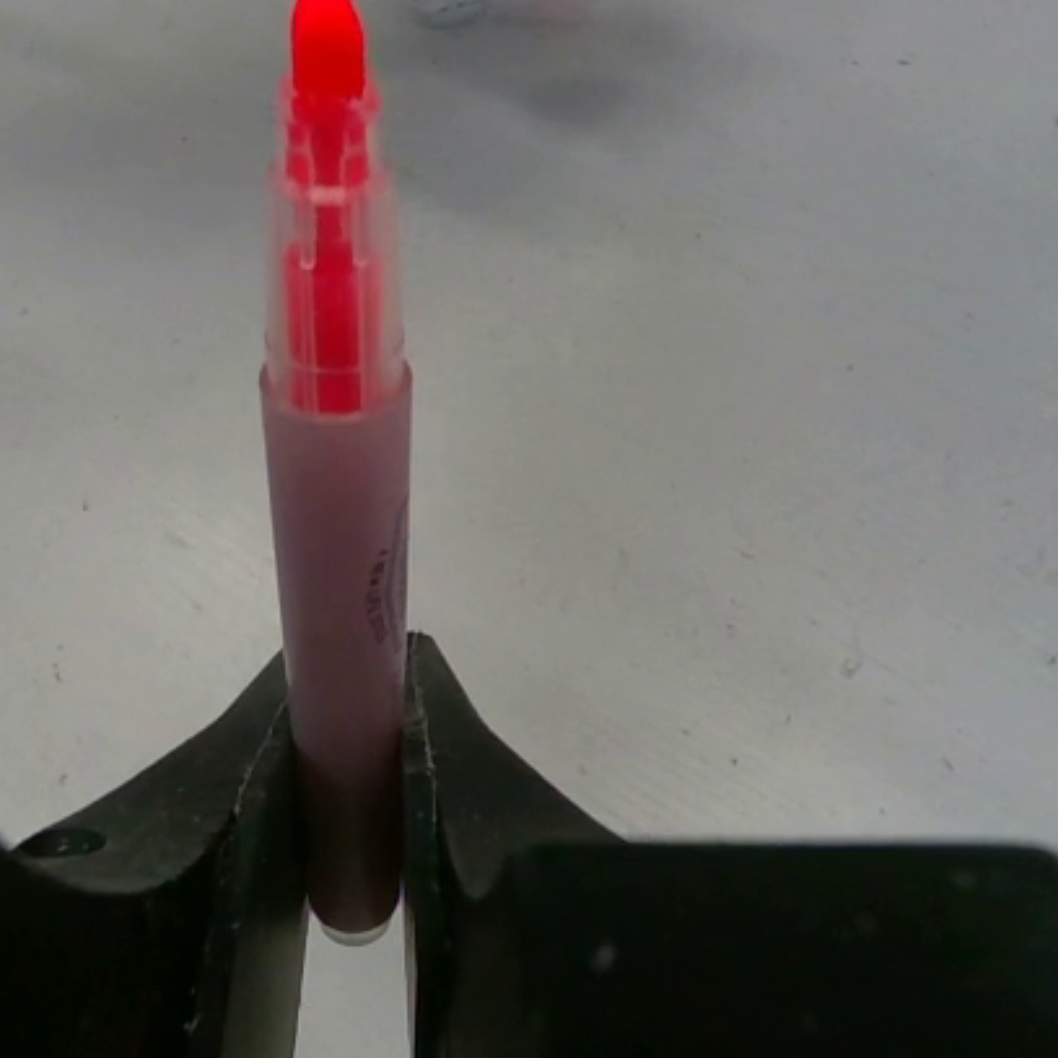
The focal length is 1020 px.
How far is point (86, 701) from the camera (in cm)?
30.3
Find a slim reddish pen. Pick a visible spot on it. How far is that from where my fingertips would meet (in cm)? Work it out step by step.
Where the fingertips would meet: pixel (362, 660), depth ≈ 14.9 cm
Slim reddish pen: pixel (333, 377), depth ≈ 7.0 cm
Forward = object depth - fingertip depth = 7.0 - 14.9 = -7.9 cm
Right of the fingertips ≈ 0.1 cm
Down from the fingertips ≈ -2.8 cm
Distance = √(forward² + right² + down²) = √((-7.9)² + 0.1² + (-2.8)²) = 8.4 cm
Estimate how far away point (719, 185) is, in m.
0.34
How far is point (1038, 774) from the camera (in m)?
0.24
